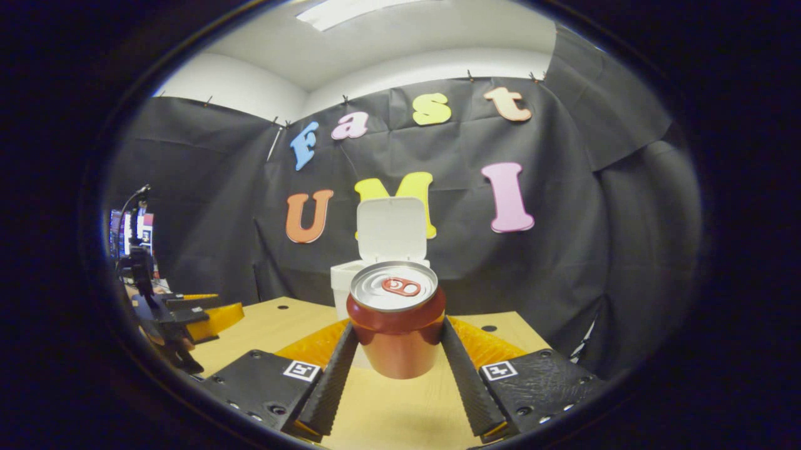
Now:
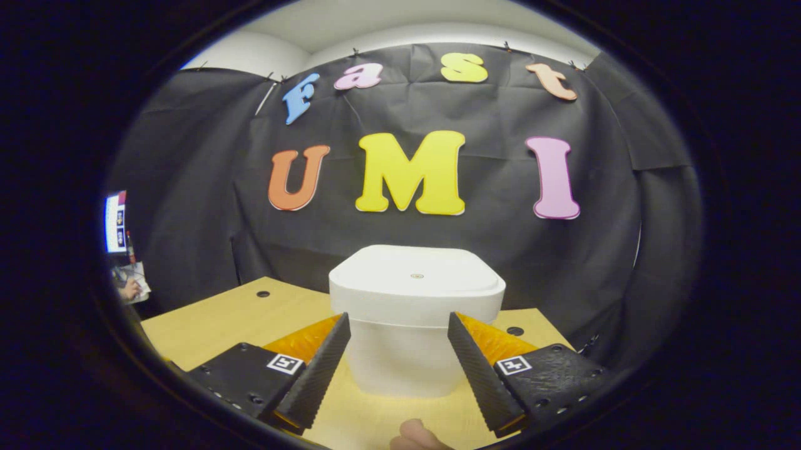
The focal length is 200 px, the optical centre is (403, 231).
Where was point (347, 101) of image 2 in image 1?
[343, 150]
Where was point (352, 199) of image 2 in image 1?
[352, 232]
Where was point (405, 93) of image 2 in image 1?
[386, 141]
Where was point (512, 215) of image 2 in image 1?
[474, 234]
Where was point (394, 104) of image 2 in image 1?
[378, 152]
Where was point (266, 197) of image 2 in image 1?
[284, 232]
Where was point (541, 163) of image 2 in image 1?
[495, 187]
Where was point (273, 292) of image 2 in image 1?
[291, 306]
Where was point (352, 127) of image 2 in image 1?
[348, 173]
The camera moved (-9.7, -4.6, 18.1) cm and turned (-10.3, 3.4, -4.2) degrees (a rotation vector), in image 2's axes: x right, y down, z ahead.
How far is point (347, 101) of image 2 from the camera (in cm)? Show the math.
In image 1: (343, 150)
Lens distortion: too large to triangulate
Depth ≈ 64.2 cm
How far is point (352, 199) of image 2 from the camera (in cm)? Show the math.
In image 1: (352, 232)
Lens distortion: small
With the camera's turn undone = (352, 232) rotated by (10.3, -3.4, 4.2) degrees = (340, 191)
Shift in x = 340 - 352 = -12 px
Pixels from centre = 340 - 403 = -63 px
Depth = (focal length · move right - pixels from centre · move ahead) / shift = (200 · (-9.7) - (-63) · 18.1) / (-12) = (-1940 - (-1140.3)) / (-12) = -799.7 / (-12) = 66.6 cm
